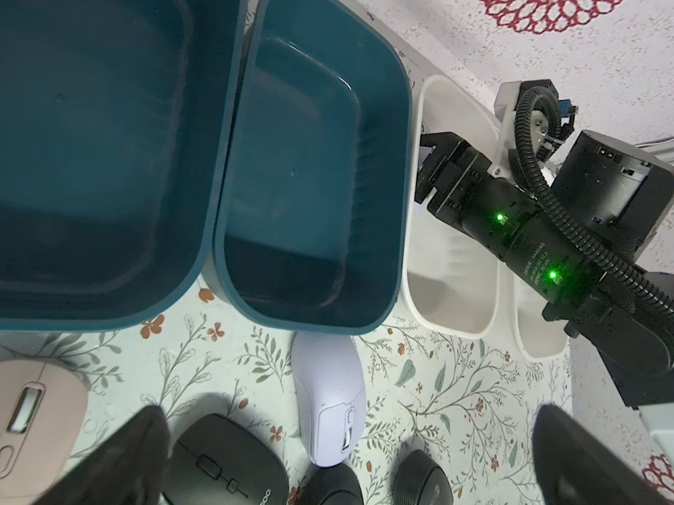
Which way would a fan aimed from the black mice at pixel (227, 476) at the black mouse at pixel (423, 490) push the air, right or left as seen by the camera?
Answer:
Right.
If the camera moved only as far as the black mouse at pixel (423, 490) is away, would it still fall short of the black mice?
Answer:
No.
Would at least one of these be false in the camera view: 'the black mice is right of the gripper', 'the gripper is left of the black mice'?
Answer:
Yes.
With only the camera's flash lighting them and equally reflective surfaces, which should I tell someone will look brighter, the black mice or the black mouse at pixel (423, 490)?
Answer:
The black mice.
